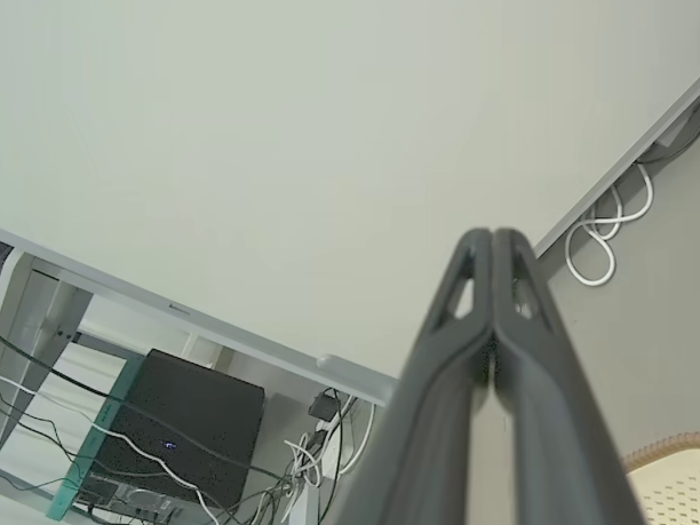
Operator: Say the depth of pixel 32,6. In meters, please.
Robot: Around 0.733m.
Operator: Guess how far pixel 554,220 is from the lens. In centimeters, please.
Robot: I'd estimate 83.6cm.
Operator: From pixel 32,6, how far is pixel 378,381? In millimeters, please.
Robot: I'd say 781mm.
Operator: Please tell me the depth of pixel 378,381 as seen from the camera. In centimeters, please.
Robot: About 111.8cm from the camera.
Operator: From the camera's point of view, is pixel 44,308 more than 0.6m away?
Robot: Yes
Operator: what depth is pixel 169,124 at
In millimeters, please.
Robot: That's 814mm.
